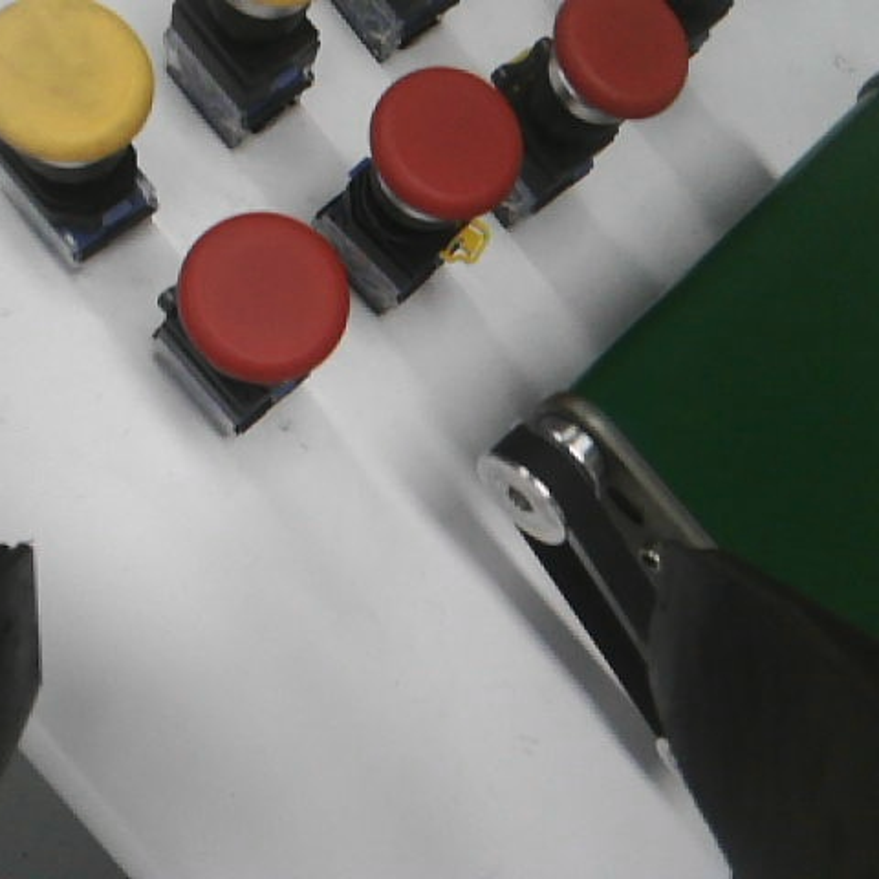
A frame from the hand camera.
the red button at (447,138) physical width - 37 millimetres
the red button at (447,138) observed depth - 213 millimetres
